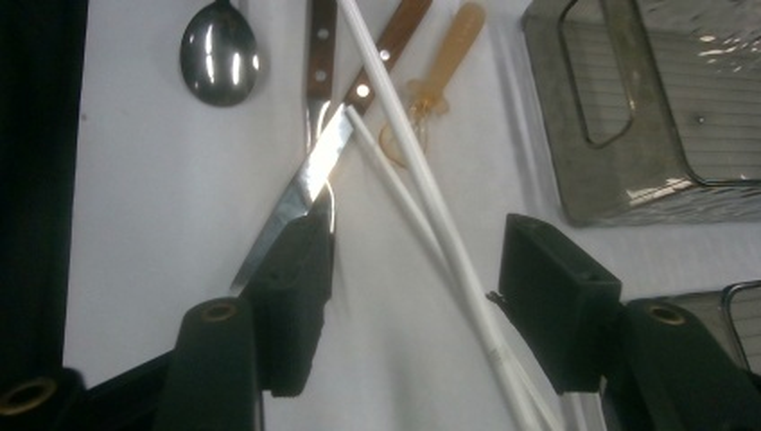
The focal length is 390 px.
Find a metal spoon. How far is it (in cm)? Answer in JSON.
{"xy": [219, 54], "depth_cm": 19.2}
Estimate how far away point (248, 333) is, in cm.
6.1
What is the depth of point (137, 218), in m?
0.172
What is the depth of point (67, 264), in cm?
16.4
